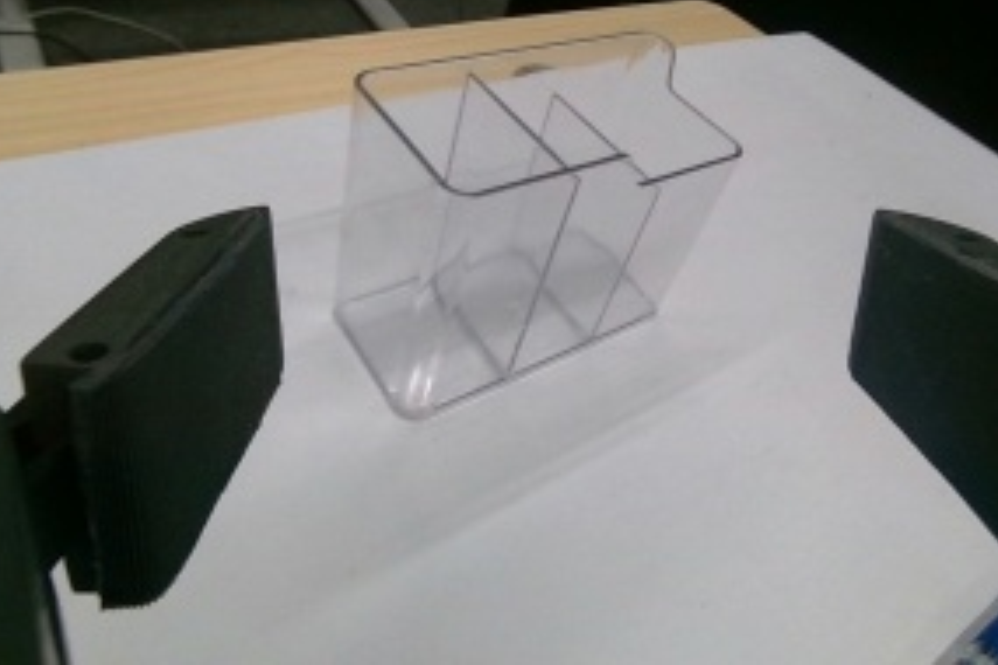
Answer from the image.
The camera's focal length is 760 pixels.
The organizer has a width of 14.4 centimetres.
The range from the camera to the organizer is 21.0 centimetres.
